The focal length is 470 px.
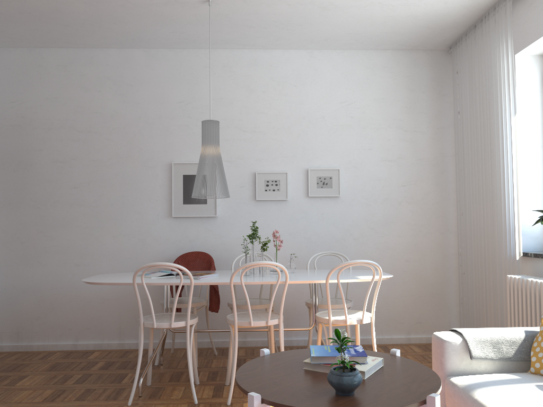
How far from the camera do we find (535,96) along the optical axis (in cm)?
361

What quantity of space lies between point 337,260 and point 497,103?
6.46 feet

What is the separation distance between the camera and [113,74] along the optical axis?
4587 mm

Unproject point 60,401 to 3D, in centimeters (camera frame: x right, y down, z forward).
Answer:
(-139, 125, 310)

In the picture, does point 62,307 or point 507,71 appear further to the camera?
point 62,307

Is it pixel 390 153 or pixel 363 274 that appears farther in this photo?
pixel 390 153

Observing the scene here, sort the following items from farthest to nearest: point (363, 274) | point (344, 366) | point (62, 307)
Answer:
point (62, 307) → point (363, 274) → point (344, 366)

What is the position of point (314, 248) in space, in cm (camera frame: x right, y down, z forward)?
(42, 36, 460)

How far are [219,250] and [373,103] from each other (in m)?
2.11

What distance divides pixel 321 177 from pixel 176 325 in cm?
215

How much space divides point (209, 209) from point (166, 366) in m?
1.47

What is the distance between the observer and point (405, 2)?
3.72m

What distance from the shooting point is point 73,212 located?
178 inches

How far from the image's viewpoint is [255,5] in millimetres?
3744

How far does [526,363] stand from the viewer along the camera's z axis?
2220 mm

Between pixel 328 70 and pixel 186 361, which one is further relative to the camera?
pixel 328 70

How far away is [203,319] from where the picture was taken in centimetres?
452

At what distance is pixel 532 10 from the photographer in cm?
339

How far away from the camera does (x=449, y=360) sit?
222 cm

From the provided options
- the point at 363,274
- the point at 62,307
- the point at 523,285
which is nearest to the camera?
the point at 523,285

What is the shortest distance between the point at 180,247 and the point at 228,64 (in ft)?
6.07

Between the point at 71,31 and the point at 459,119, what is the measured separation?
143 inches

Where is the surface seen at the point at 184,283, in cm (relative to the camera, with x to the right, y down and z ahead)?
(-58, 48, 315)
